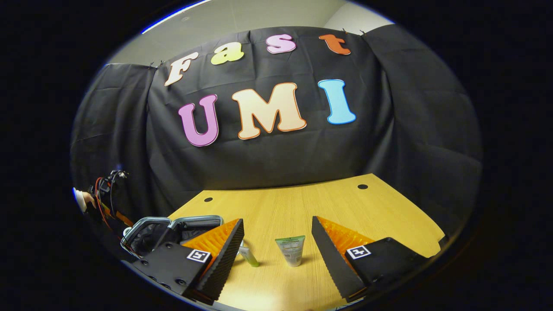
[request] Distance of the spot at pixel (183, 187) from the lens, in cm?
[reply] about 80.0 cm
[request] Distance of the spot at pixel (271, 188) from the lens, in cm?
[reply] about 77.5 cm
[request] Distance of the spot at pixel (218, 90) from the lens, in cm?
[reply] about 67.3 cm
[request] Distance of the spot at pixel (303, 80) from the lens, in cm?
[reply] about 65.1 cm
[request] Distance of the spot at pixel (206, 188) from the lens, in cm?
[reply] about 80.5 cm
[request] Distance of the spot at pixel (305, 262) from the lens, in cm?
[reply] about 27.5 cm
